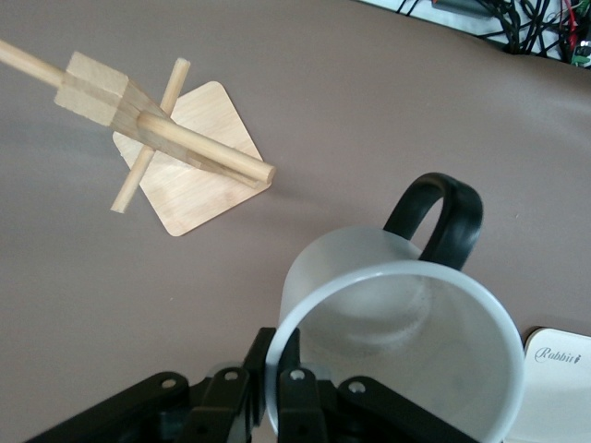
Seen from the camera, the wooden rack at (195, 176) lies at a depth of 0.485 m.
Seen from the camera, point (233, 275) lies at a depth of 0.514 m.
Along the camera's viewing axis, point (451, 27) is 0.529 m out.
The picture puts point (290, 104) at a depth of 0.504 m.
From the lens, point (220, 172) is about 0.464 m away.
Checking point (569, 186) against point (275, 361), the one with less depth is point (275, 361).
